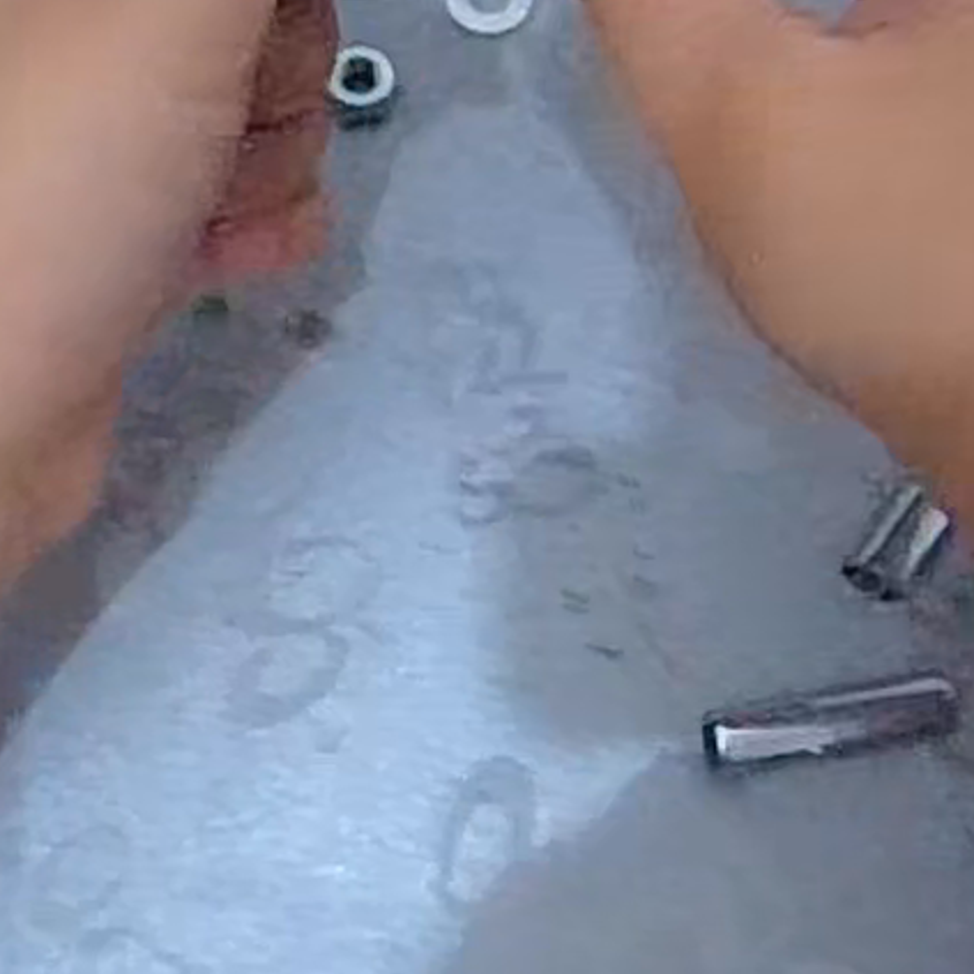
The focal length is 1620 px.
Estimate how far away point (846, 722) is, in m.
0.264
